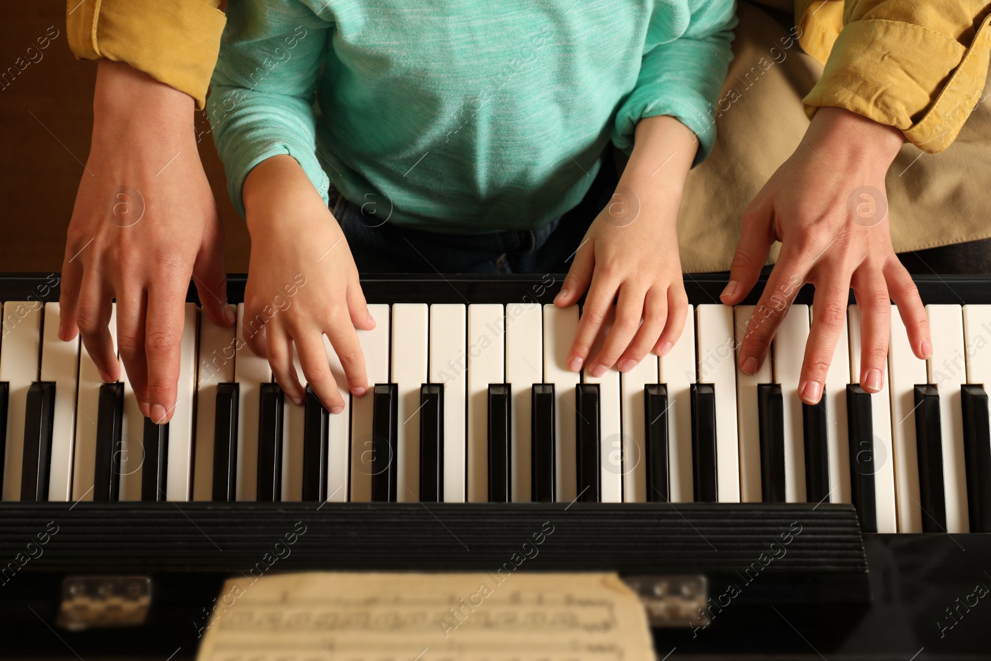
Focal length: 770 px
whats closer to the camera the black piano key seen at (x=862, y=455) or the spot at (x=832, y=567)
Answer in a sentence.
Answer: Comparing the black piano key seen at (x=862, y=455) and the spot at (x=832, y=567), the smaller distance from the camera belongs to the spot at (x=832, y=567).
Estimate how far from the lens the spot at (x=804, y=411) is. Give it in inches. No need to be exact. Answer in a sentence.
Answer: The distance from the camera to the spot at (x=804, y=411) is 19 in.
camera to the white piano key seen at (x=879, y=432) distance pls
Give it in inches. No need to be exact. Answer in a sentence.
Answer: From the viewpoint of this photo, the white piano key seen at (x=879, y=432) is 19 in away.
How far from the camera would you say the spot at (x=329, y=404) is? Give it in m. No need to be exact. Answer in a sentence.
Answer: Measured from the camera, the spot at (x=329, y=404) is 0.48 m away.
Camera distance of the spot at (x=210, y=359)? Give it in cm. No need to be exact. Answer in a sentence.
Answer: Looking through the camera, the spot at (x=210, y=359) is about 49 cm away.
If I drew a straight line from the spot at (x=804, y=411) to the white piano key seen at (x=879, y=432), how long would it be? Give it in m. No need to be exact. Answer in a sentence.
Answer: The white piano key seen at (x=879, y=432) lies at a distance from the spot at (x=804, y=411) of about 0.05 m.
